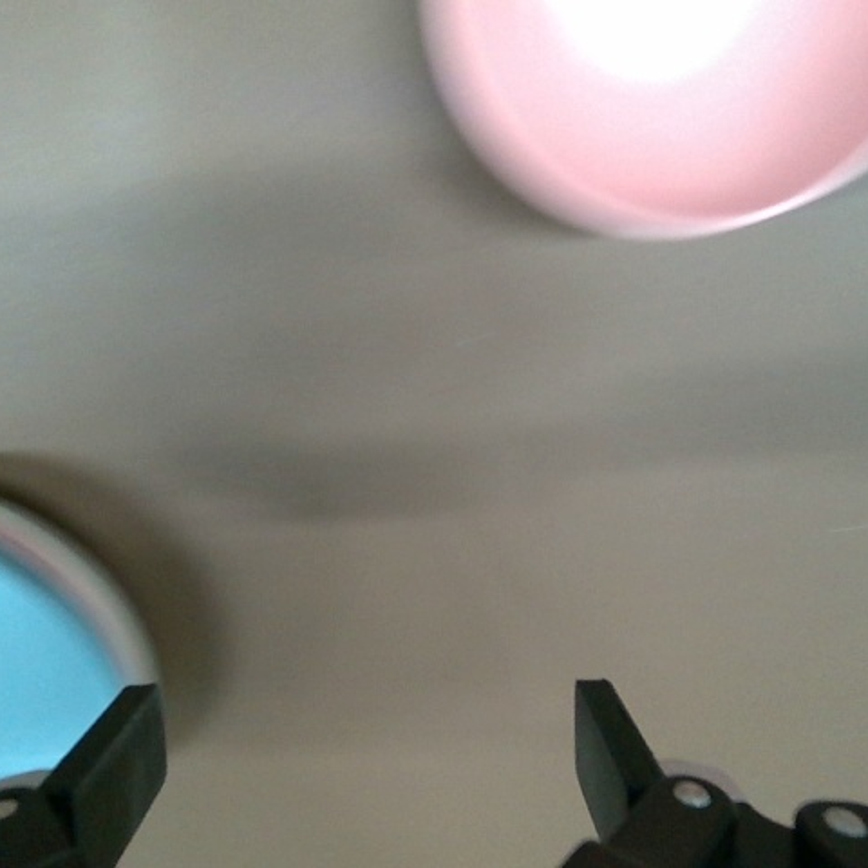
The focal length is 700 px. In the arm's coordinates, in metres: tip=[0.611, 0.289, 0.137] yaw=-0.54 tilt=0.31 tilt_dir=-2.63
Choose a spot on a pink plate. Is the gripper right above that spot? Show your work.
Pink plate: pixel (650, 118)
Where the gripper would land: (440, 454)
Offset right in the picture ≈ 0.069 m
Offset up in the picture ≈ 0.128 m
Picture right, in the arm's axes = (cos(yaw), sin(yaw)) = (cos(-0.54), sin(-0.54)) = (0.858, -0.514)
Picture up, in the arm's axes = (-sin(yaw), cos(yaw)) = (0.514, 0.858)
Move = offset right * picture right + offset up * picture up = 0.069 * (0.858, -0.514) + 0.128 * (0.514, 0.858) = (0.125, 0.074) m
Goal = tip + move = (0.611, 0.289) + (0.125, 0.074) = (0.736, 0.363) m
Length of the move = sqrt(0.125^2 + 0.074^2) = 0.145 m
Lined up (within 0.02 m)? 0.145 >= 0.02, so no
